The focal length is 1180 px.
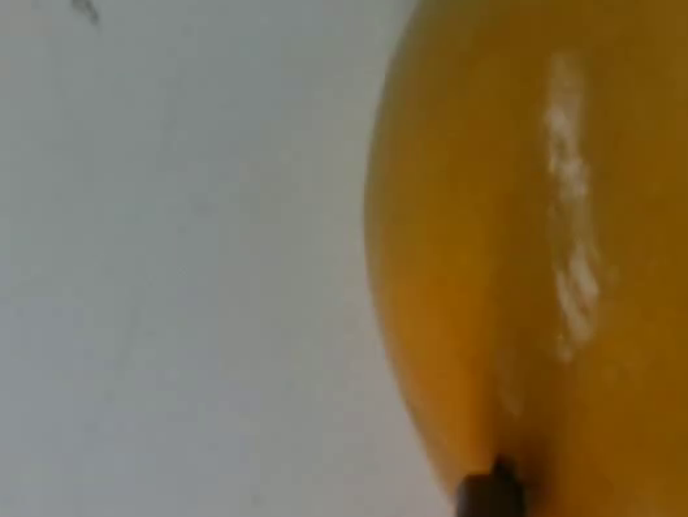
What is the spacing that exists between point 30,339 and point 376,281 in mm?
56

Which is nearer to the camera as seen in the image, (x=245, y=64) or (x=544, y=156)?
(x=544, y=156)

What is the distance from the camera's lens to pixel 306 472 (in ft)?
0.574

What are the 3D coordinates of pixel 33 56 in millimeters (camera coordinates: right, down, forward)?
(-42, -27, 160)

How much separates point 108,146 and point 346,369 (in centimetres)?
4.7

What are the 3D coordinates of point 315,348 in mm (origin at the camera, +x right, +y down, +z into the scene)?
(-4, 13, 172)

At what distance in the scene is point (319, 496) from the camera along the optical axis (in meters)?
0.176

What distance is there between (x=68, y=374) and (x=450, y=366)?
0.220 feet

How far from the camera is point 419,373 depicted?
0.129 metres

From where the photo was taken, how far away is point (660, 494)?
109mm

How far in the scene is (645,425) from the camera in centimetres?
11.0

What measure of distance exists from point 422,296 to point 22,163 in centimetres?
6.5

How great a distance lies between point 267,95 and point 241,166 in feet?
0.034

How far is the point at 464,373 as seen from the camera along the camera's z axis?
0.121m

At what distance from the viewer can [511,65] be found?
117 mm

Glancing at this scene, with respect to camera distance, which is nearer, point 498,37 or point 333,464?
point 498,37

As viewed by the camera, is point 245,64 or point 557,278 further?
point 245,64

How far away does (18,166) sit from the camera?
16.2 cm

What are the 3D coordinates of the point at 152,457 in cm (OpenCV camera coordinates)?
(-2.8, 2.9, 17.1)

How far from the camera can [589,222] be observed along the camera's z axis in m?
0.112
